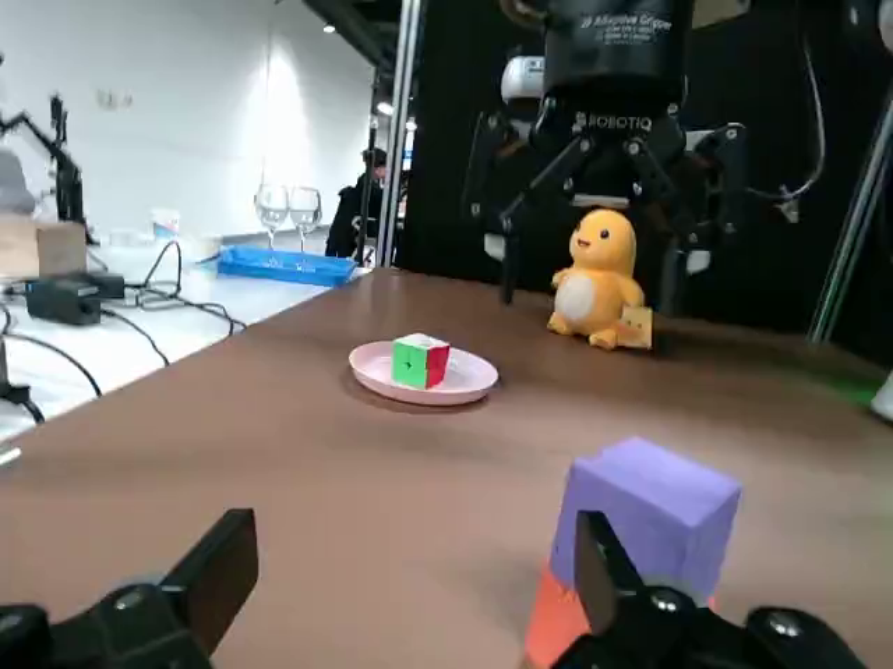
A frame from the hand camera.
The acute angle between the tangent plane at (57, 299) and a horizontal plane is 84°.
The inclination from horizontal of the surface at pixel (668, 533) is 88°.
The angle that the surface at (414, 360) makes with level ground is 84°.
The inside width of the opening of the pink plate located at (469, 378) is 0.16m.
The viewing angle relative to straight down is 75°.
